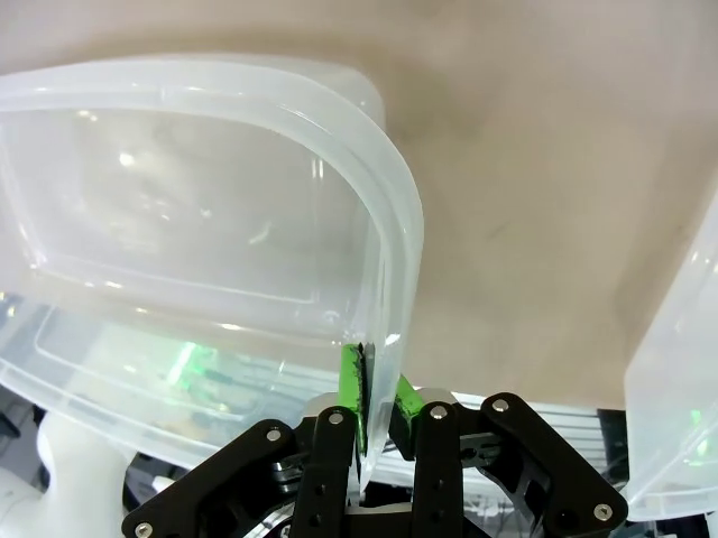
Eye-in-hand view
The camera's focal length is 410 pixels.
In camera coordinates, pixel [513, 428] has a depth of 0.097 metres.
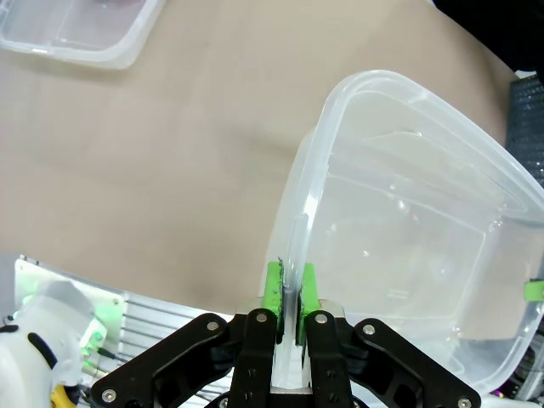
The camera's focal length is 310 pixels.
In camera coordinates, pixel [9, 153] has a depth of 0.304 metres.
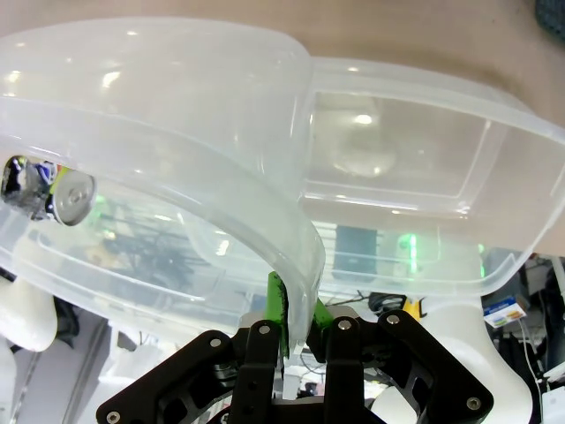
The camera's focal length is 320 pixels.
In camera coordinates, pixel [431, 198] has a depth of 0.337 metres.
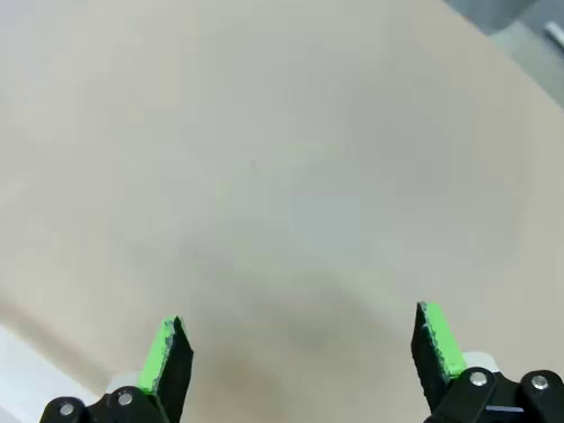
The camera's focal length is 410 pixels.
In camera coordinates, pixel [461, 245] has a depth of 0.265 metres.
